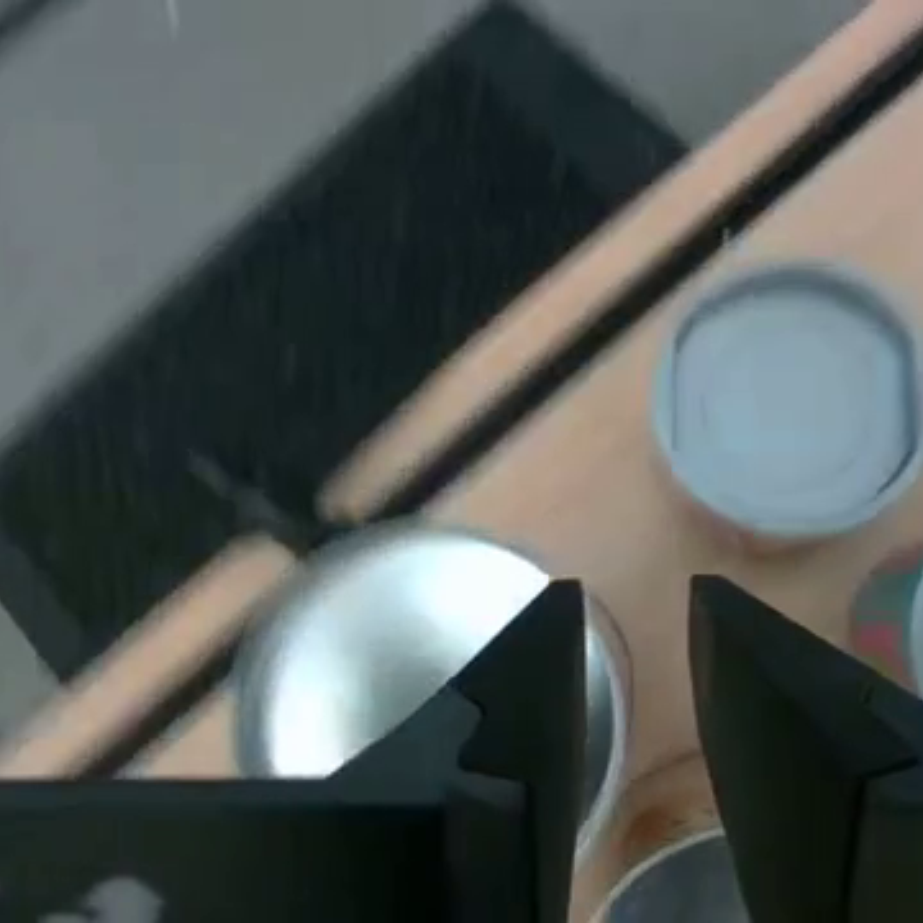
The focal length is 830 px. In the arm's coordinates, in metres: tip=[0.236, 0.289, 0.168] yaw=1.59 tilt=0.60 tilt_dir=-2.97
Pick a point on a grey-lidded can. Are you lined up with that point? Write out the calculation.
Grey-lidded can: at (796, 370)
Where the gripper would land if it went straight down: (641, 647)
Gap right in the picture ≈ 0.038 m
Gap up in the picture ≈ 0.061 m
Picture right, in the arm's axes = (cos(yaw), sin(yaw)) = (cos(1.59), sin(1.59)) = (-0.019, 1.000)
Picture up, in the arm's axes = (-sin(yaw), cos(yaw)) = (-1.000, -0.019)
Move = gap right * picture right + gap up * picture up = 0.038 * (-0.019, 1.000) + 0.061 * (-1.000, -0.019) = (-0.062, 0.037) m
New position = tip + move = (0.236, 0.289) + (-0.062, 0.037) = (0.174, 0.326) m
Length of the move = sqrt((-0.062)^2 + 0.037^2) = 0.072 m
Lined up (within 0.02 m)? 0.072 >= 0.02, so no
